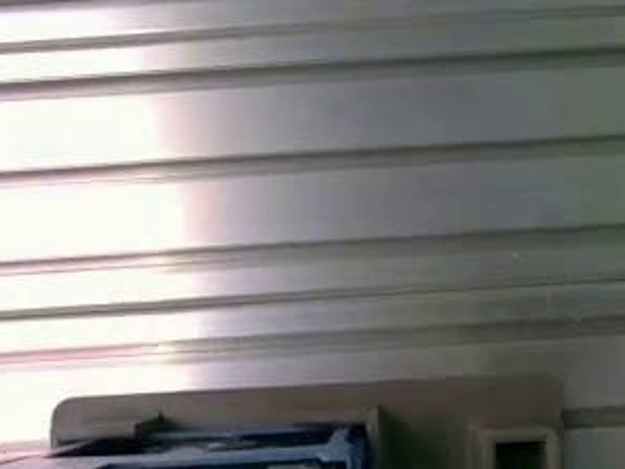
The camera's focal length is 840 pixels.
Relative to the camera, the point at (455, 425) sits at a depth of 348 millimeters.
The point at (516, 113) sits 369 millimeters from the camera.
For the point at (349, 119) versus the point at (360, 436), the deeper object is the point at (349, 119).
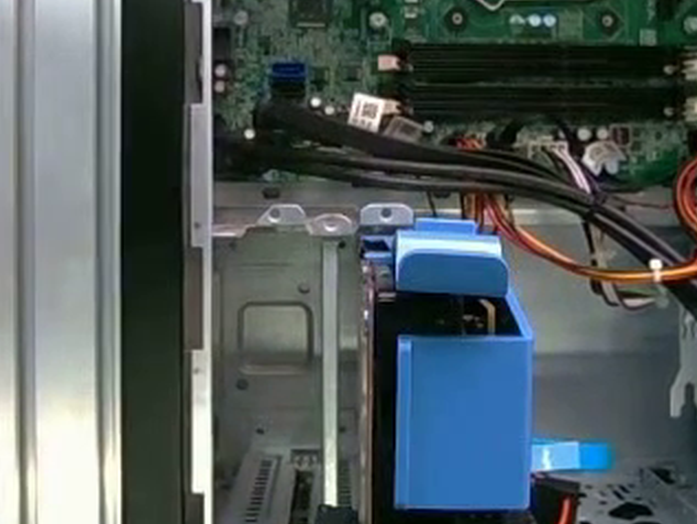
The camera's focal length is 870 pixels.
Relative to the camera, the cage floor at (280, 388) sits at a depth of 439 millimeters.
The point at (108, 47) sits 431 millimeters from the camera.
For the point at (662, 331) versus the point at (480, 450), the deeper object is the point at (662, 331).
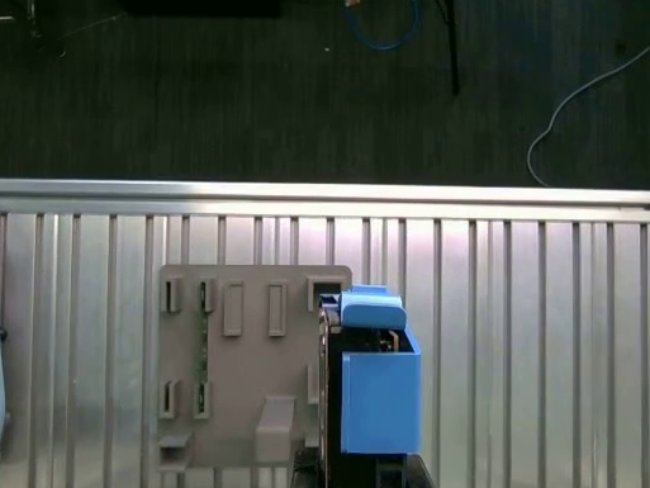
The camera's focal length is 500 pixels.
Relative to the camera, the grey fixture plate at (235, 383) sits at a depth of 532 millimeters.
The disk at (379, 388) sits 120 millimeters from the camera.
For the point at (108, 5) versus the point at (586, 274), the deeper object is the point at (108, 5).
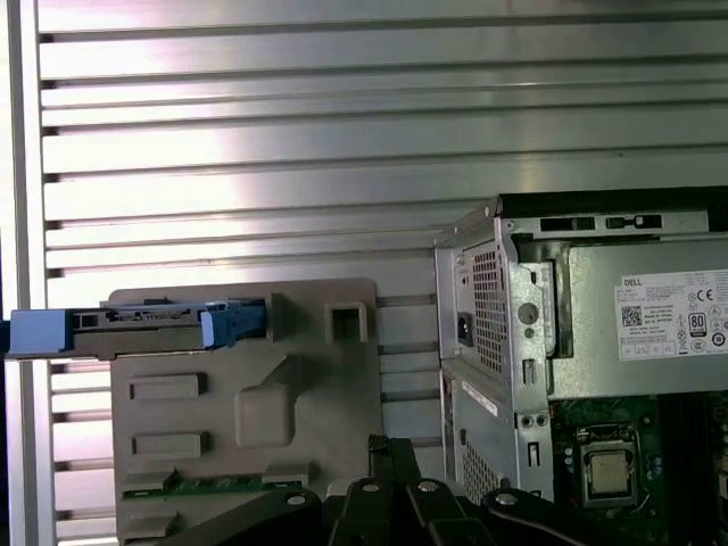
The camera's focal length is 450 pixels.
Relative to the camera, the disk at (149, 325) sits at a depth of 219 millimeters.
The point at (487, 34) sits 388 millimeters from the camera.
